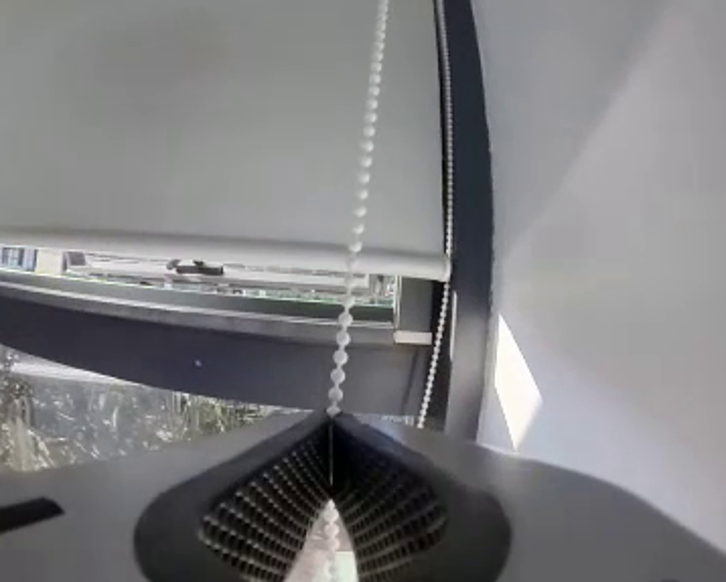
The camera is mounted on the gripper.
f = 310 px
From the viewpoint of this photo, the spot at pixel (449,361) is twenty-five centimetres away.
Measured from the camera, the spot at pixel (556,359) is sixteen centimetres away.
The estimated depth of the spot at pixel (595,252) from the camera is fourteen centimetres.
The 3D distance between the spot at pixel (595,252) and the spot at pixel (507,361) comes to eleven centimetres.
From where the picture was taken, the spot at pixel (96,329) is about twenty-six centimetres away.
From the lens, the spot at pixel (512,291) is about twenty-two centimetres away.
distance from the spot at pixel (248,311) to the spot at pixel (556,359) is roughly twenty-five centimetres
